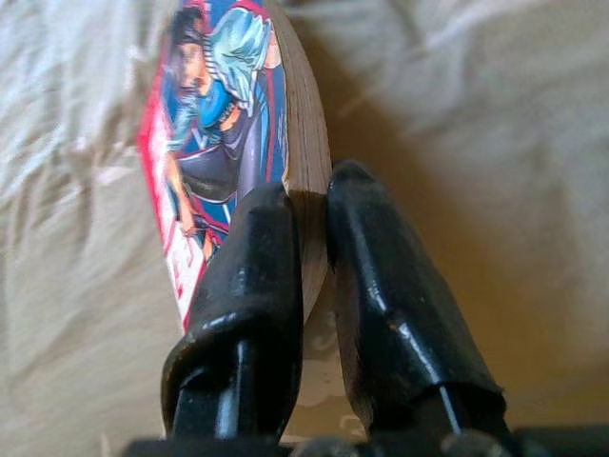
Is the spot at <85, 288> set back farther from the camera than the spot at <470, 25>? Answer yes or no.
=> Yes
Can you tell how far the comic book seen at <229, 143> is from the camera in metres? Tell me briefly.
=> 0.15 metres from the camera.
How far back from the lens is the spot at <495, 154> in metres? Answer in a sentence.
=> The depth is 0.16 metres.
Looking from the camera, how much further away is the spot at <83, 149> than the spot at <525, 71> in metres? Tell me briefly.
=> Estimated 0.17 metres.
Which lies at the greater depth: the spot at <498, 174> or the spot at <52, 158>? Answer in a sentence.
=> That would be the spot at <52, 158>.
